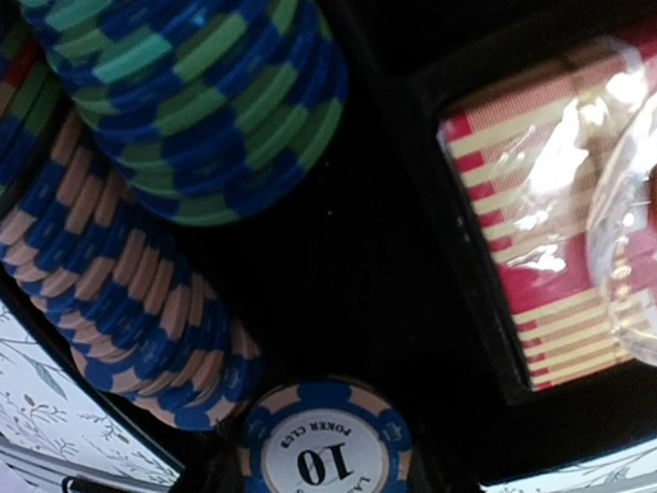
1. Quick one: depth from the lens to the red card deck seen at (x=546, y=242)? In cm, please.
The camera is 6.5 cm from the red card deck seen at (x=546, y=242).
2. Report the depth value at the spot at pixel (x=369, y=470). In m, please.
The depth is 0.090 m.
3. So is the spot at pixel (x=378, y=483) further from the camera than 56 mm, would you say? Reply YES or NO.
YES
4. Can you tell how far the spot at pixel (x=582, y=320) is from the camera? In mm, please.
73 mm, roughly.
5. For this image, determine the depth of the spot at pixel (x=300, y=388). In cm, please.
Estimated at 9.1 cm.
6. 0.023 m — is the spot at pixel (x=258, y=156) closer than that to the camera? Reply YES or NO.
NO
